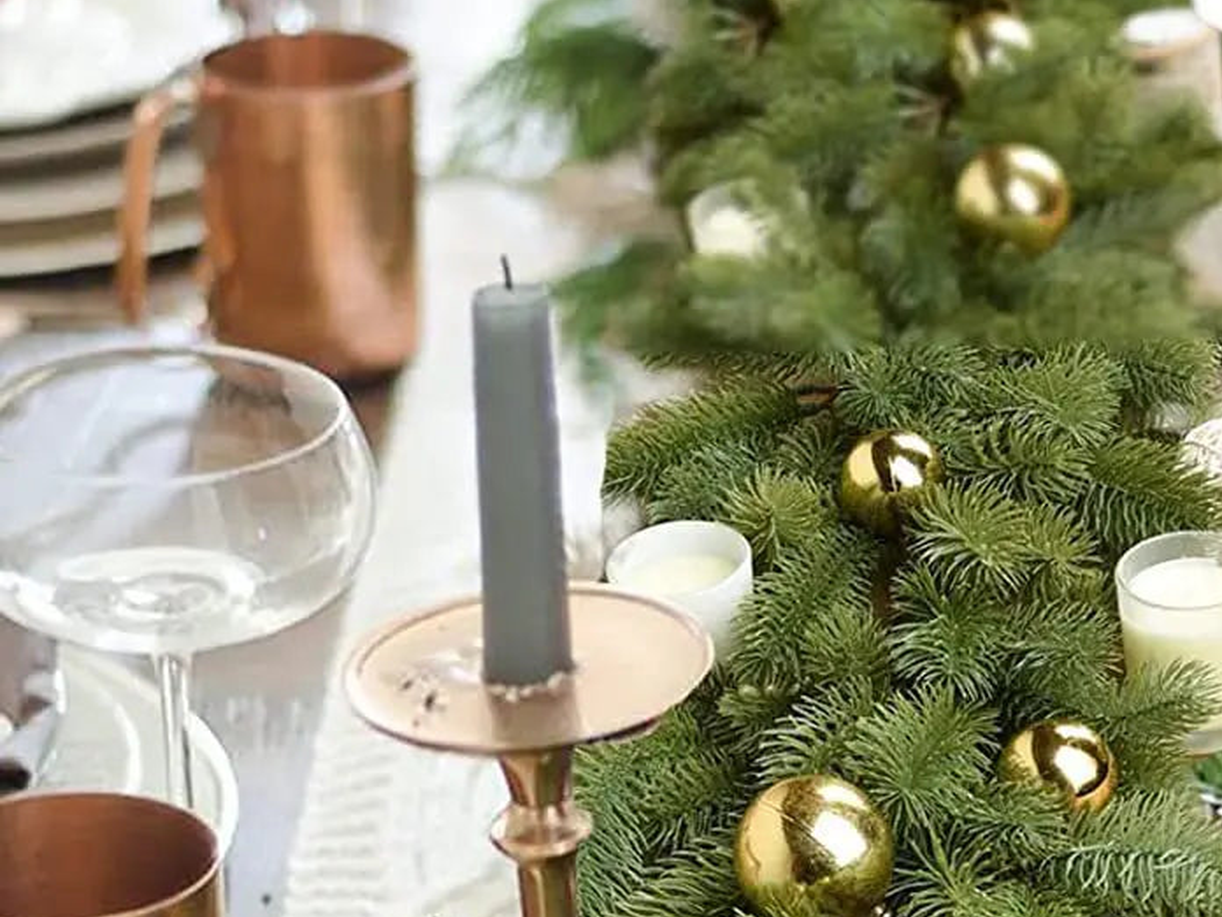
the copper mug at (294,199) depth (from camera) (centimeters): 189
